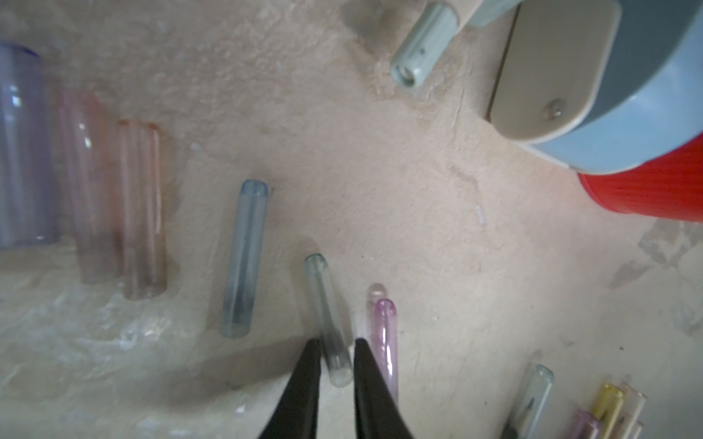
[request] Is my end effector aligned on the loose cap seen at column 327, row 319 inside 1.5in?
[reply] yes
